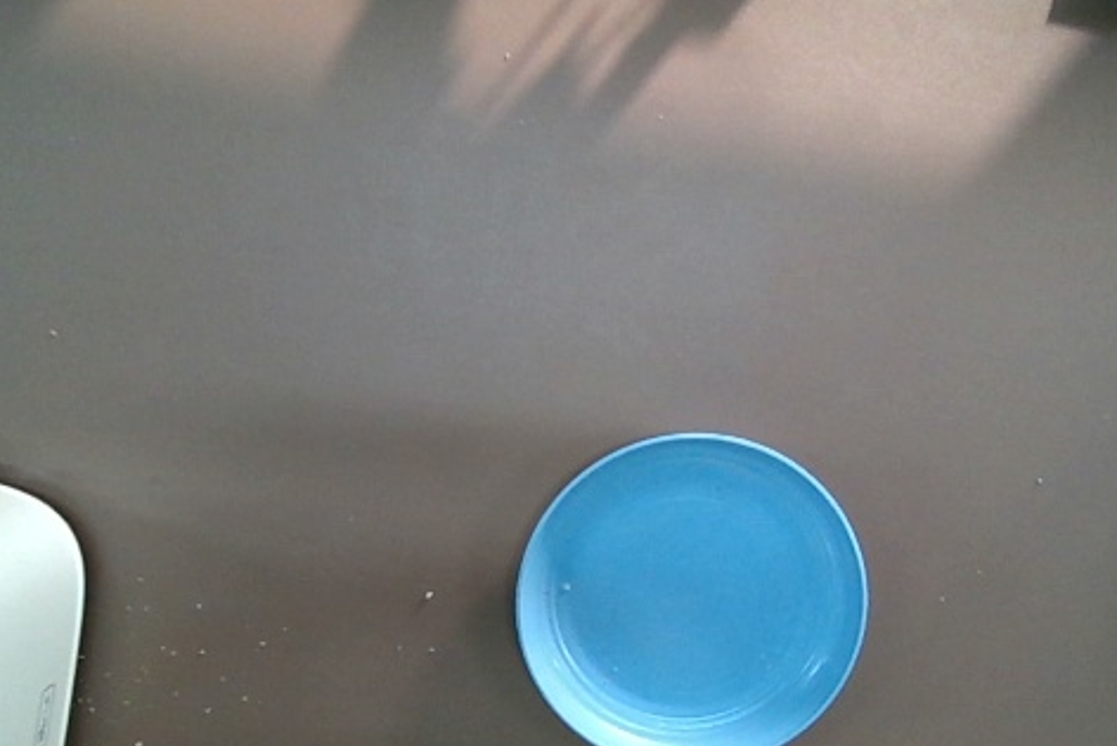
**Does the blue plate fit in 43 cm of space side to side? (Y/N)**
Y.

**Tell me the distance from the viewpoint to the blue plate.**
~53.5 cm.

